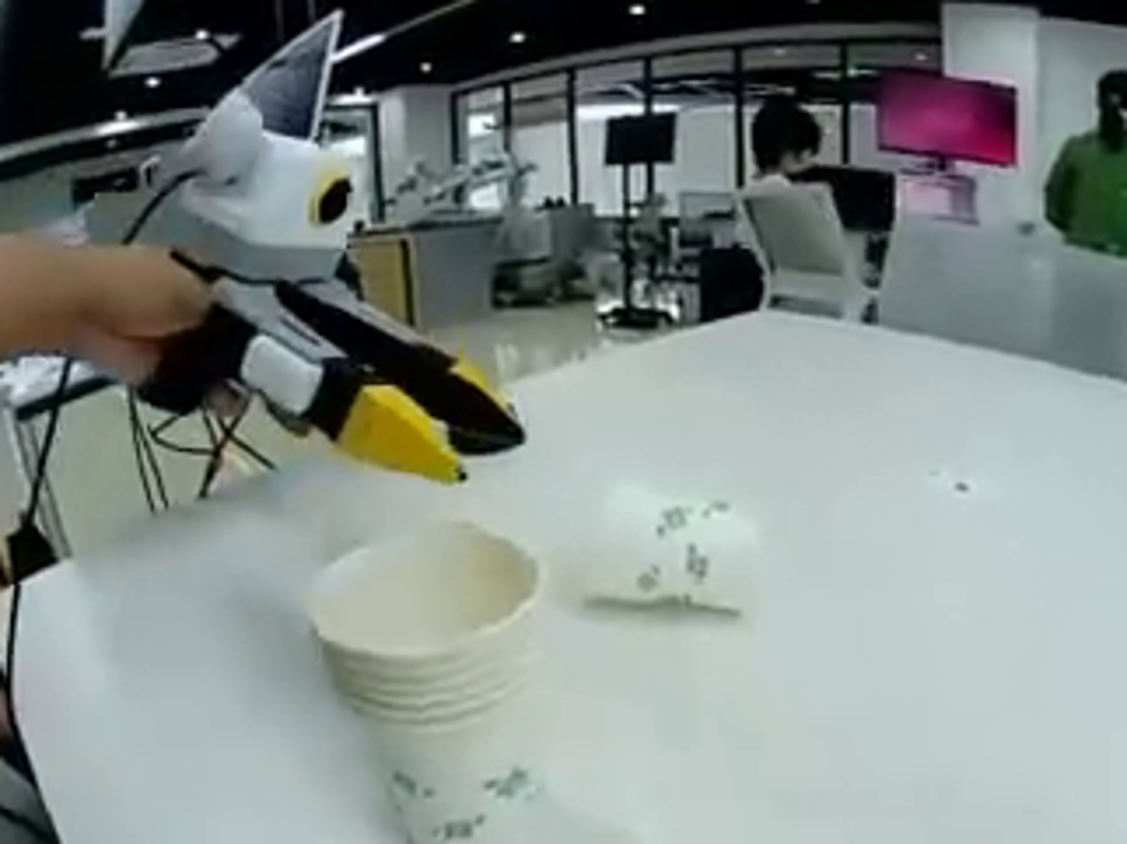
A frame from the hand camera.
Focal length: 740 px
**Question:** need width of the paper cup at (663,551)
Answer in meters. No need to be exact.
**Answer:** 0.05

